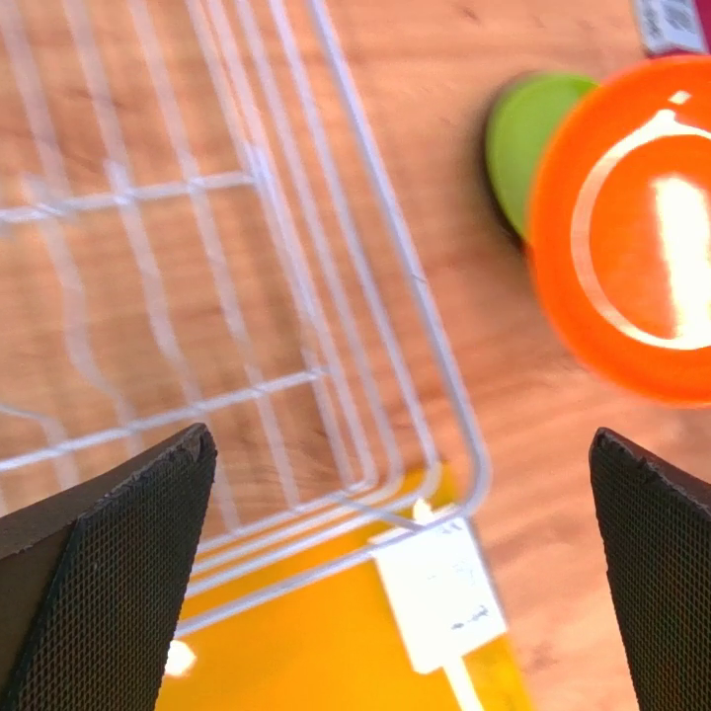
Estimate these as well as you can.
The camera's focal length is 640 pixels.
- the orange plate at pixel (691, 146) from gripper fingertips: 22.1 centimeters
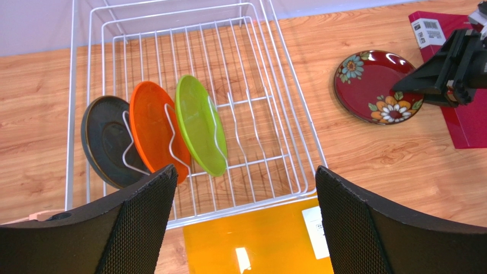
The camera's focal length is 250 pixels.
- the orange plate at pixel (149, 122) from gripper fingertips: 21.3 centimeters
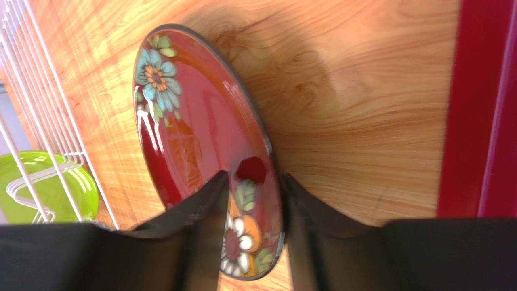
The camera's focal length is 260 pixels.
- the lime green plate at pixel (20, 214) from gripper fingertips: 38.2 centimeters
